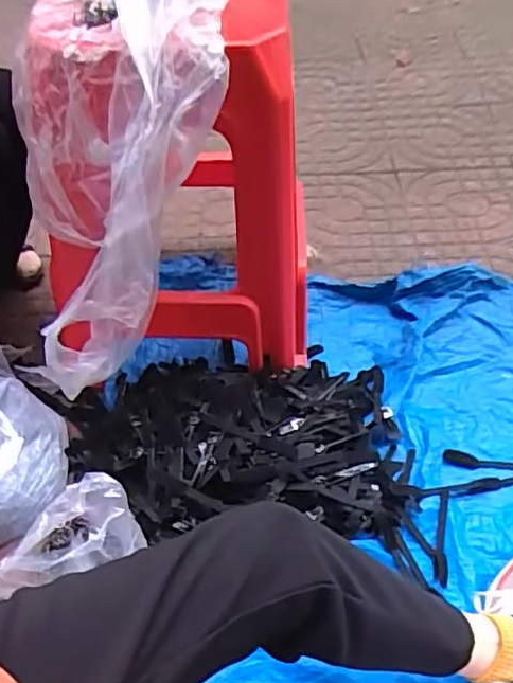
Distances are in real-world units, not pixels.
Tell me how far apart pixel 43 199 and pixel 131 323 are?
0.195 metres

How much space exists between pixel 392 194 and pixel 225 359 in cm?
61.4

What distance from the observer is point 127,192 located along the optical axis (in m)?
0.798

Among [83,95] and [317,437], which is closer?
[83,95]

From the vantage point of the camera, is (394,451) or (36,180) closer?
(36,180)

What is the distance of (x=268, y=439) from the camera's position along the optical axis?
88.0 centimetres

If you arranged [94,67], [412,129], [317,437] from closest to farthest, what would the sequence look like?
[94,67] → [317,437] → [412,129]

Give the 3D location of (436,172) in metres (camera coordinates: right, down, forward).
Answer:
(0.391, -0.359, 1.592)

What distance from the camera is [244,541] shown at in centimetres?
52.6

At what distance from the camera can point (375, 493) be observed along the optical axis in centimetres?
89.6

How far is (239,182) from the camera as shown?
0.933 meters

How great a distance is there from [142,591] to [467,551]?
559mm

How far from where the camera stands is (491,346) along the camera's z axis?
117.9cm

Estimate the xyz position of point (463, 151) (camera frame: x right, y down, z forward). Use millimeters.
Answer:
(465, -415, 1656)

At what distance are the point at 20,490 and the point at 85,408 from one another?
0.209m

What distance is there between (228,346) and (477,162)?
83.4 centimetres

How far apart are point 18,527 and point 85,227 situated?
415mm

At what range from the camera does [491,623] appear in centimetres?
69.0

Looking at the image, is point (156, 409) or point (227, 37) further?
point (156, 409)

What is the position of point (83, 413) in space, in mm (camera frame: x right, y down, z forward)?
(-282, 118, 1022)

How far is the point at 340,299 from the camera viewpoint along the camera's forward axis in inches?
48.69

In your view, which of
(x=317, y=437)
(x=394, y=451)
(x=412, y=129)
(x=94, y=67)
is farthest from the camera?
(x=412, y=129)

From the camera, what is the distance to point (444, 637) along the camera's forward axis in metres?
0.620
